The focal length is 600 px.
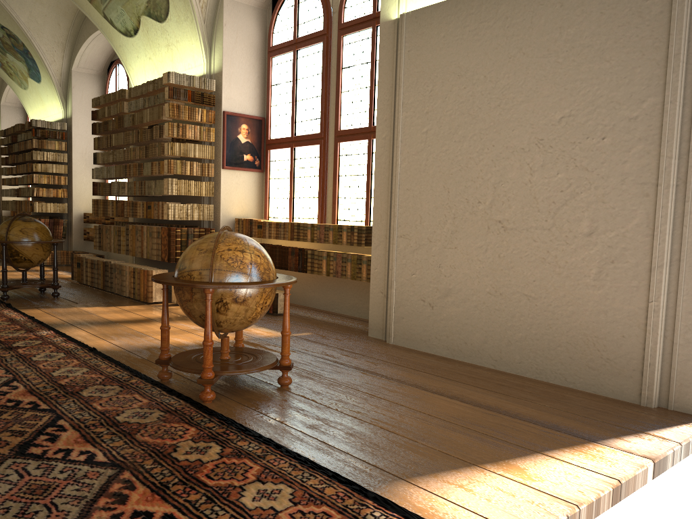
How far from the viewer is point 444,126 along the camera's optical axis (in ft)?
22.1

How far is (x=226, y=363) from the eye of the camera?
17.3ft

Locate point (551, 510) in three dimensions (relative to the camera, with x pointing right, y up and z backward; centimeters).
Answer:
(111, -130, -325)

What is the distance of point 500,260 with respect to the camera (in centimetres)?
625

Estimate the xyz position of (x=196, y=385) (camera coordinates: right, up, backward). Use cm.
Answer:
(-134, -102, -538)

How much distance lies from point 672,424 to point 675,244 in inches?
58.4

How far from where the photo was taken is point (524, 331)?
607cm

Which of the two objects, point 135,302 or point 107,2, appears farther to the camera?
point 107,2

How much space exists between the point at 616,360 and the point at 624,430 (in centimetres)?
95

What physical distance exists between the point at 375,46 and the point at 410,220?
10.3ft

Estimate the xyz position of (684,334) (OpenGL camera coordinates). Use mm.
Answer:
(2849, -533, -5038)

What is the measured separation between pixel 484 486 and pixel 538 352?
2711 millimetres

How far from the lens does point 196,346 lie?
6.98 meters

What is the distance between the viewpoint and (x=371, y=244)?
8570mm

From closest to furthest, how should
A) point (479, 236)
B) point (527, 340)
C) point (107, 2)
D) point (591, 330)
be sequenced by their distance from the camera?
point (591, 330)
point (527, 340)
point (479, 236)
point (107, 2)

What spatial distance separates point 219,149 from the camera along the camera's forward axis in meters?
10.5

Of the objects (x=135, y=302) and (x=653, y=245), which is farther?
(x=135, y=302)

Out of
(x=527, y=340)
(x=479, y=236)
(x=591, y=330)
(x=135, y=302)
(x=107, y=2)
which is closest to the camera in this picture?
(x=591, y=330)

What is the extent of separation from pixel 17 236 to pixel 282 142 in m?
4.68

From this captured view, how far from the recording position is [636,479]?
3.81 m

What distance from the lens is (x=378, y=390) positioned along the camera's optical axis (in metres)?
5.40

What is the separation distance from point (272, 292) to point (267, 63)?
697 cm
